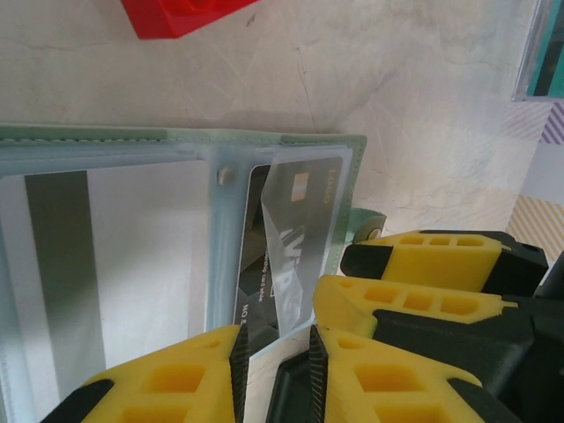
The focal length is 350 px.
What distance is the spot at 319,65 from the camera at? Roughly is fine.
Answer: 14 centimeters
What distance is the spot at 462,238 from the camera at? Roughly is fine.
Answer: 15 centimeters
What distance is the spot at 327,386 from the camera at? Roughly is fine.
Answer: 7 centimeters
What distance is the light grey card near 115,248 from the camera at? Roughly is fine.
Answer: 10 centimeters
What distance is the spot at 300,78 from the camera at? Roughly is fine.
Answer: 14 centimeters
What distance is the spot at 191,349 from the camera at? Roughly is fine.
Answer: 7 centimeters
